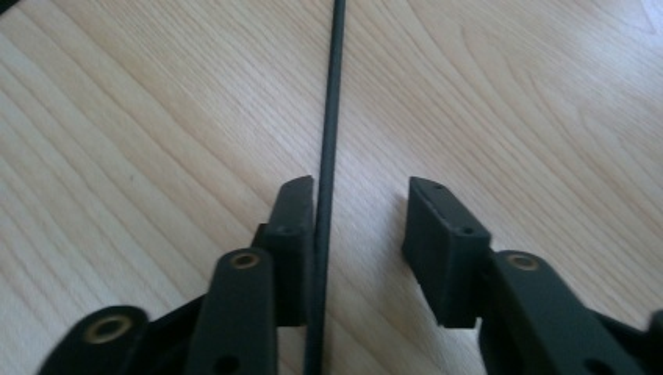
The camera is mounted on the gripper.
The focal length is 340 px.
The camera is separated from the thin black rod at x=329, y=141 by 12.0 cm.
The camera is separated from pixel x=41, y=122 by 12.4 cm.
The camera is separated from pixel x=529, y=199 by 11.4 cm.
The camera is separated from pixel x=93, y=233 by 11.2 cm.
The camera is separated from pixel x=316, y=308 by 10.5 cm.
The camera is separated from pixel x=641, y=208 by 11.3 cm.
